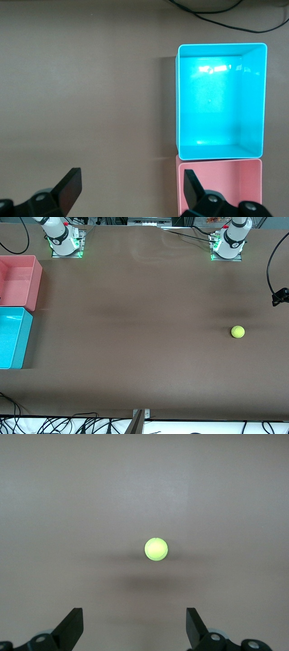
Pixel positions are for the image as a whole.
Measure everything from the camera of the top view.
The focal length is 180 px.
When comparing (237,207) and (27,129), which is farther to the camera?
(27,129)

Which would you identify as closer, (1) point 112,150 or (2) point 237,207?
(2) point 237,207

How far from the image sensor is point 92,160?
603 mm

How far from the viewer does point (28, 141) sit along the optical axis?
59.8cm

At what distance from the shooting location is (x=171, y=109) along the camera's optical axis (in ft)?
1.92

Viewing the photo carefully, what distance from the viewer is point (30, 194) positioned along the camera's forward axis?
61.4 centimetres

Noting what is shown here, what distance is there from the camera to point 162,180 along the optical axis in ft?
2.00

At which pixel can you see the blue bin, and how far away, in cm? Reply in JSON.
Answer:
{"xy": [219, 47], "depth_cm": 48.5}

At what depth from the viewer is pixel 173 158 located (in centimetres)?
60.1

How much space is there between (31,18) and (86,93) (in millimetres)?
298

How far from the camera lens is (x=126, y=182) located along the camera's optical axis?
0.61 m

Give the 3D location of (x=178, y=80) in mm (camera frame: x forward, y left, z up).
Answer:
(481, -92, 78)

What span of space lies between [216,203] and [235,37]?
1.970 ft

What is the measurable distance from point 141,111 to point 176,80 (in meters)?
0.15

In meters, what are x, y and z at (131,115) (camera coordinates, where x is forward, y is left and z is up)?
(0.589, 0.048, -0.021)

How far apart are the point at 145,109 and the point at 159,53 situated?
7.43 inches

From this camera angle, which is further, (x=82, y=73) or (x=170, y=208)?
(x=170, y=208)

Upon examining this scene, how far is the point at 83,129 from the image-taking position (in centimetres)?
59.4
